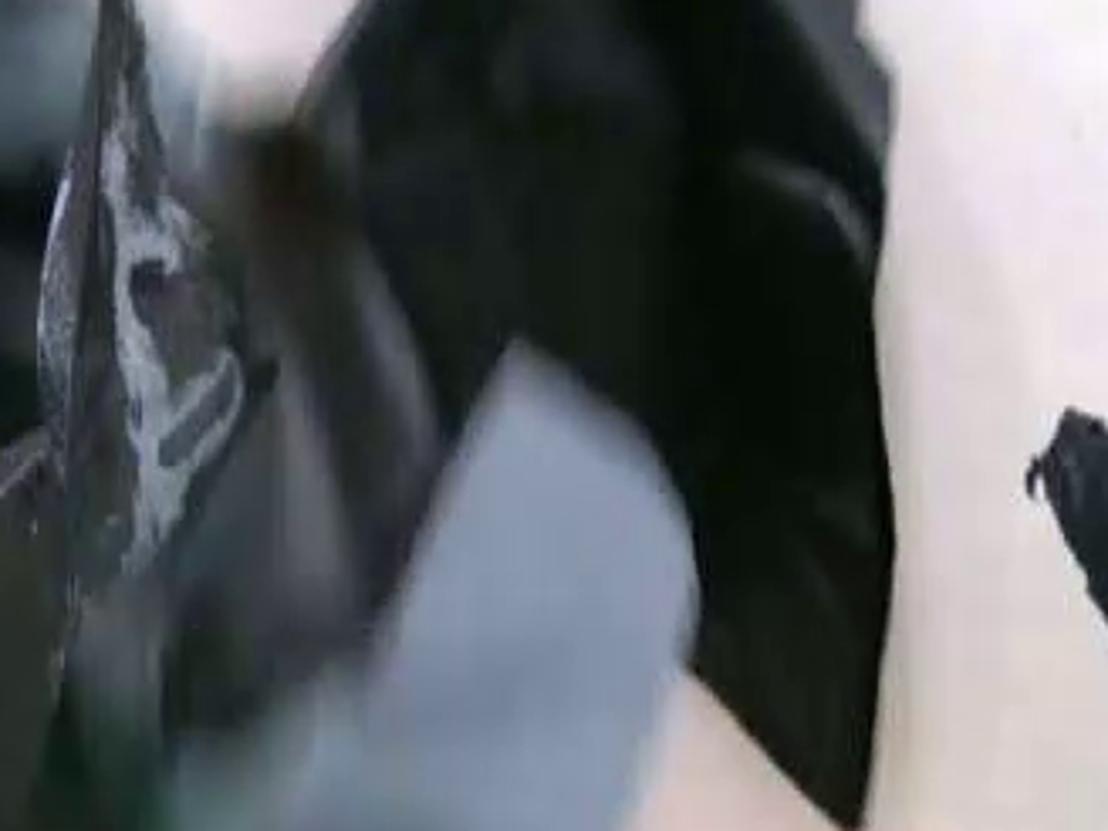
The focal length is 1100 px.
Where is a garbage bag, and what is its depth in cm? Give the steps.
Location: (599, 99)
Endpoints: (415, 330), (889, 115)
Span in the image = √((889 − 415)² + (330 − 115)²) = 520 px
True span ≈ 21.8 cm
Depth = focal length × true span / span in the image = 1100 × 21.8 / 520 = 46.1 cm
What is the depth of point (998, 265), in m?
0.469
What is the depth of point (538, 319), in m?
0.505
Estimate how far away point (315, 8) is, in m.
0.538
